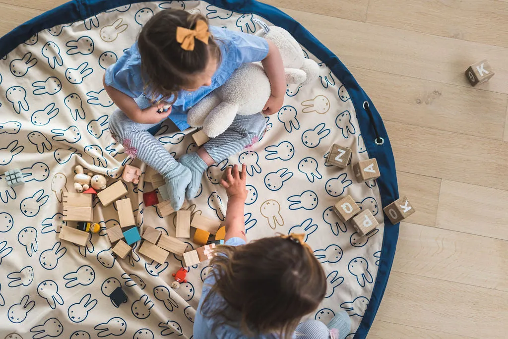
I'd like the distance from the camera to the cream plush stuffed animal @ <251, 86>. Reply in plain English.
In camera coordinates, the cream plush stuffed animal @ <251, 86> has a depth of 1.84 m.

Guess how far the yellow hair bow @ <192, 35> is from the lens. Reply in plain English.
Measured from the camera, the yellow hair bow @ <192, 35> is 1.50 m away.

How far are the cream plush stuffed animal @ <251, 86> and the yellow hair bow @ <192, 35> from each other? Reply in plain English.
The estimated distance from the yellow hair bow @ <192, 35> to the cream plush stuffed animal @ <251, 86> is 0.38 m.

